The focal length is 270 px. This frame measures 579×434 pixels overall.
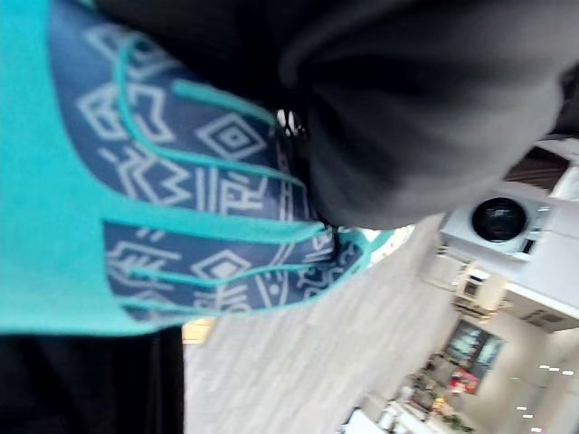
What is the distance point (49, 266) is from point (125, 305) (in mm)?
17

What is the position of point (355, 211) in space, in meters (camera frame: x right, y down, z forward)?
(0.015, -0.004, 0.072)

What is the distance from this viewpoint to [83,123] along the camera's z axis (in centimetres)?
5.1

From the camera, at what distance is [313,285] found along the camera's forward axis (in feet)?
0.26

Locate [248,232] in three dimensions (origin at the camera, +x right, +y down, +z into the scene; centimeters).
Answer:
(-1.2, 0.2, 6.6)

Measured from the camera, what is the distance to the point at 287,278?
76 mm

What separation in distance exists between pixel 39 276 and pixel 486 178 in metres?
0.10

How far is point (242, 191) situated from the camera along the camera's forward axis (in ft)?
0.20

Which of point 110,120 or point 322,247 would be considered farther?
point 322,247

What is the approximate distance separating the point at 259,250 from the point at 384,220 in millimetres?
34

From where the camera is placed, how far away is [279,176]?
0.07m

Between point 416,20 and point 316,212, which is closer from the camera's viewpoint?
point 416,20

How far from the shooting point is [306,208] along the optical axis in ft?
0.24

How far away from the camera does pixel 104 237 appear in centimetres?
5.8

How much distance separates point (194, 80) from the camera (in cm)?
5.5

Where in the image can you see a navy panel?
(180, 173)

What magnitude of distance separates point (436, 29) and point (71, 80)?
6.1cm
